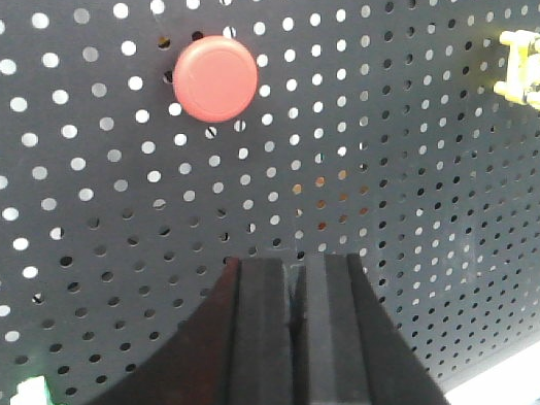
Q: I want to know how far the red button is from the camera.
A: 22.3 cm
Q: Can you estimate how wide the red button actually is?
A: 3.8 cm
Q: Depth of the black pegboard from the viewer?
A: 38.9 cm
